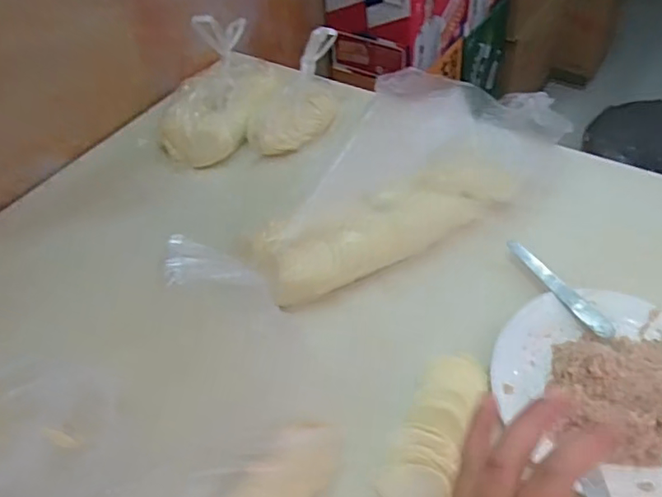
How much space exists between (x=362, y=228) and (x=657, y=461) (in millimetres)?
373

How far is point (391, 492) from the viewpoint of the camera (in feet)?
1.530

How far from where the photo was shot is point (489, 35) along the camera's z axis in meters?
1.521

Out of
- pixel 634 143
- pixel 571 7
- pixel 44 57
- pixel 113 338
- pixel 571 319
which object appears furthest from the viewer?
pixel 571 7

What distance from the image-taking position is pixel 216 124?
0.829 metres

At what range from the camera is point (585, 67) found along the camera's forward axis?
2088mm

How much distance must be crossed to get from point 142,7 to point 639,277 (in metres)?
0.826

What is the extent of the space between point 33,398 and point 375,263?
0.354m

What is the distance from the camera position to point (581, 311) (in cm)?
58.1

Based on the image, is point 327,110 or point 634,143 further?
point 634,143

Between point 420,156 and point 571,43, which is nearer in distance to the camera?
point 420,156

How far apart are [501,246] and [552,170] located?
5.56 inches

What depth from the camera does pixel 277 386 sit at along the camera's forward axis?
22.87 inches

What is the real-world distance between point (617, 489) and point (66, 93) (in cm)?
87.4

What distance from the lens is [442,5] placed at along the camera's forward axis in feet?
4.001

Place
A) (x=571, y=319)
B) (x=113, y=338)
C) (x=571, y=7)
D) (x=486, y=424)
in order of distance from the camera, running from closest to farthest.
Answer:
1. (x=486, y=424)
2. (x=571, y=319)
3. (x=113, y=338)
4. (x=571, y=7)

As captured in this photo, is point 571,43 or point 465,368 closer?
point 465,368

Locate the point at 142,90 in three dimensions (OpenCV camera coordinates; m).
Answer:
(-0.309, -0.263, 0.970)

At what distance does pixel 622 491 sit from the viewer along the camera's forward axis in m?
0.462

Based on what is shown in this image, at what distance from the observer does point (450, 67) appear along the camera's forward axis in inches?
54.35

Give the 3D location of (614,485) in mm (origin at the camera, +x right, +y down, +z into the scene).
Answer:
(243, 203, 466)

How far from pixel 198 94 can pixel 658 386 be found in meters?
0.703

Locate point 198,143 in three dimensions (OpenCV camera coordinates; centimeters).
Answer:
(-18.5, -14.8, 82.2)
